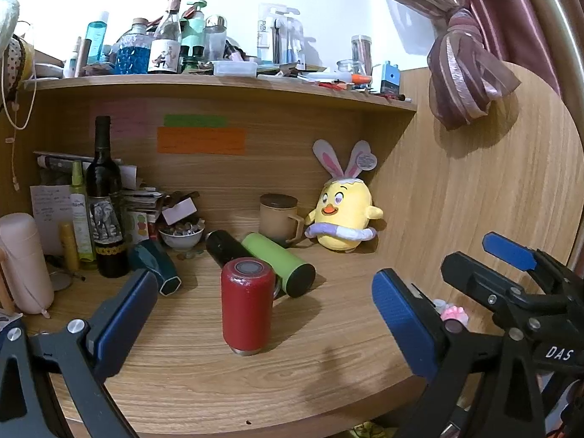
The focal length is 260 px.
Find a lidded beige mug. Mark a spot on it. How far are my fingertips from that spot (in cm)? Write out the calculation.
Where the fingertips would meet: pixel (264, 265), depth ≈ 13.1 cm
Lidded beige mug: pixel (279, 216), depth ≈ 59.2 cm
Ahead = object depth - fingertip depth = 59.2 - 13.1 = 46.1 cm
Right of the fingertips ≈ 3.2 cm
Down from the fingertips ≈ 0.7 cm
Distance = √(ahead² + right² + down²) = √(46.1² + 3.2² + 0.7²) = 46.2 cm
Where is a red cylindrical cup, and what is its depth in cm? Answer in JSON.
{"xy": [247, 305], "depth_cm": 26.4}
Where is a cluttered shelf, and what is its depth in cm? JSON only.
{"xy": [223, 83], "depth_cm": 36.5}
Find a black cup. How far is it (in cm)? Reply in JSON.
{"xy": [228, 248], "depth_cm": 48.2}
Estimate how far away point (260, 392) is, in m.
0.239
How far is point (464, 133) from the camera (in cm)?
35.1
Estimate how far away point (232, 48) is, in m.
0.472
